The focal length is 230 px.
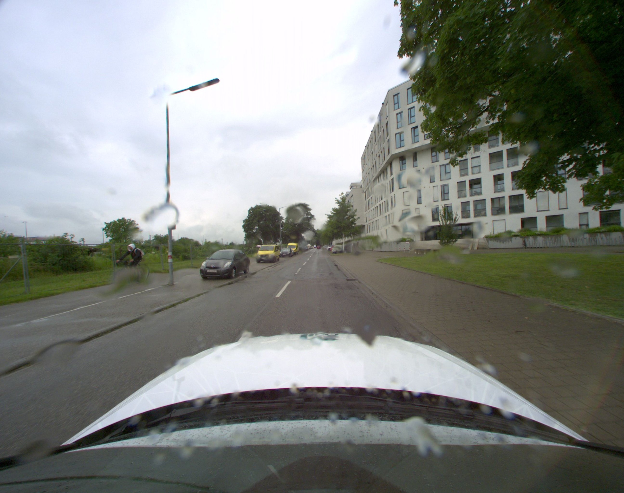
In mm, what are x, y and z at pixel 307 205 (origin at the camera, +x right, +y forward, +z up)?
(-2398, 64402, 10697)

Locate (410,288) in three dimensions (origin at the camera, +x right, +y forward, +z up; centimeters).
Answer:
(300, 740, -134)

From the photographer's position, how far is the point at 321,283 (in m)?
9.02

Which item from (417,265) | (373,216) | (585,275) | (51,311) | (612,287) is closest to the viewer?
(612,287)

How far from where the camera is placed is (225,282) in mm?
10630

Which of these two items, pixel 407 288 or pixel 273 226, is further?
pixel 273 226

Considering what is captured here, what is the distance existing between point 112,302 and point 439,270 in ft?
40.0

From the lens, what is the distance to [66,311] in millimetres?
6045

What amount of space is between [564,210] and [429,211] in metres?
14.2

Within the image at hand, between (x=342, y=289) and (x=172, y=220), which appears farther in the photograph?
(x=172, y=220)

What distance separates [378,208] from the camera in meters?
50.0

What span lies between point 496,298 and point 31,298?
1386 centimetres

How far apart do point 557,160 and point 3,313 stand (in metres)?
15.0

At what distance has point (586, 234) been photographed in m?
23.1

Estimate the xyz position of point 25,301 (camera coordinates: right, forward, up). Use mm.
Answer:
(-9231, 7401, -1776)

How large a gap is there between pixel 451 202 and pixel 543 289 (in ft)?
104

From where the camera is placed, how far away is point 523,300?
16.7ft

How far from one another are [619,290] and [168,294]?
40.6 feet

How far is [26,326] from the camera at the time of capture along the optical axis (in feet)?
16.5

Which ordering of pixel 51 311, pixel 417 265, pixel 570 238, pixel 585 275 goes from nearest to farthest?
1. pixel 51 311
2. pixel 585 275
3. pixel 417 265
4. pixel 570 238

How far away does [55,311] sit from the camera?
6.16 meters

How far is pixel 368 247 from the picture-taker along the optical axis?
157 feet

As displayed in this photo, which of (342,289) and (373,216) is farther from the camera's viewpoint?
(373,216)
